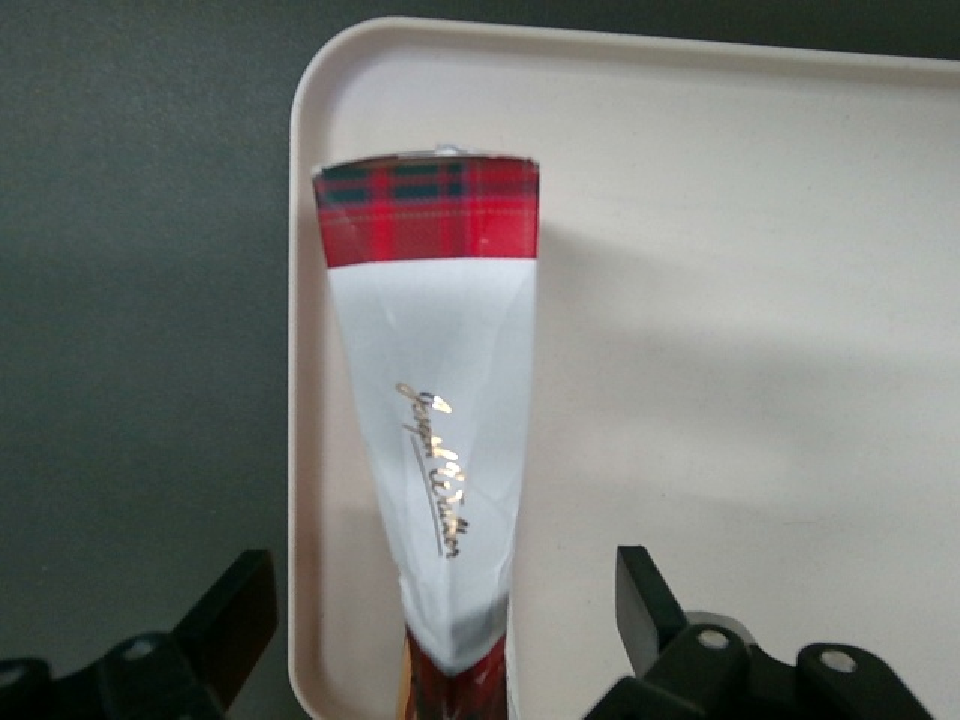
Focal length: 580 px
Input: How far is the red cookie box located at (x=435, y=449) from the end effector fingertips, in centimetres? A rough figure will do. Digits only.
Output: 5
